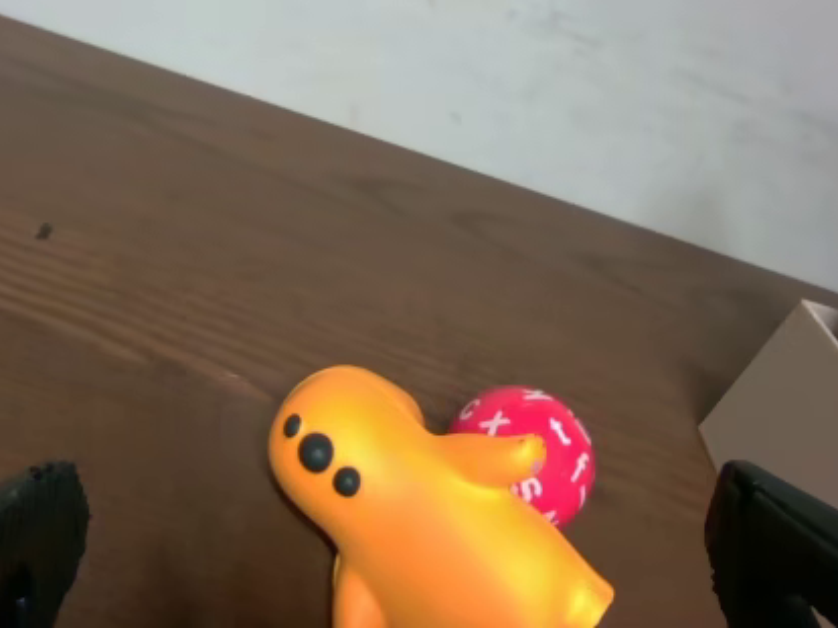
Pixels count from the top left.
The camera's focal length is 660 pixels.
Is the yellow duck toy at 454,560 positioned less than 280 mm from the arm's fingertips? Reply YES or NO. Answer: YES
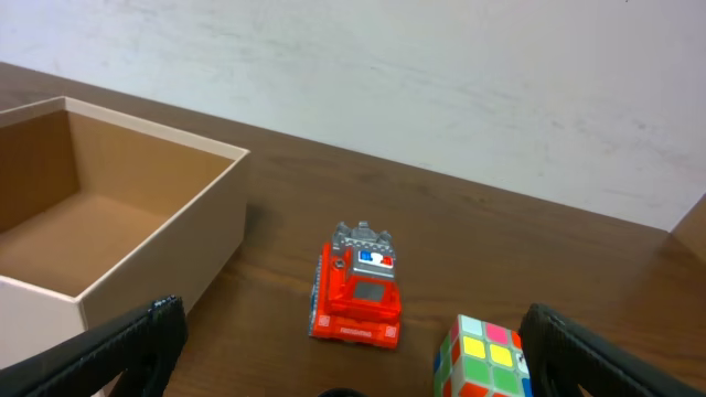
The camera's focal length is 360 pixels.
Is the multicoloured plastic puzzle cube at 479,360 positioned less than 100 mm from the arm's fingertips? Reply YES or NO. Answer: NO
